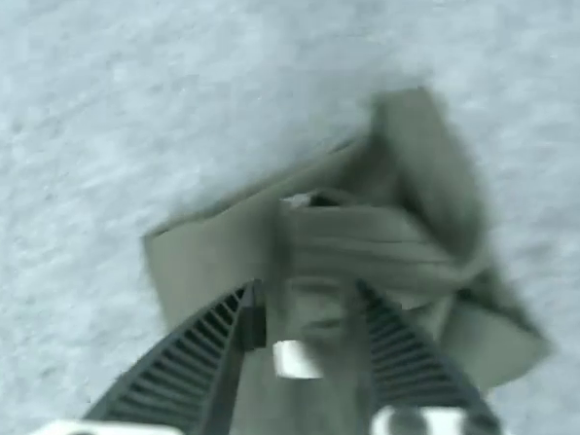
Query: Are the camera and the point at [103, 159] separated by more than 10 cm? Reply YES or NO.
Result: YES
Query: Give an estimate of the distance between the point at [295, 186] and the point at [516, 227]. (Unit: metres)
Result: about 0.108 m
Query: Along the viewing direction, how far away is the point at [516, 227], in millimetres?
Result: about 213 mm
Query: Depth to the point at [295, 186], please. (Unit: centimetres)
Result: about 21.1 cm
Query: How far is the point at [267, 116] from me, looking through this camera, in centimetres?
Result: about 21.9 cm
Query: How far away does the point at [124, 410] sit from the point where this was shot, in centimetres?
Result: about 7.9 cm
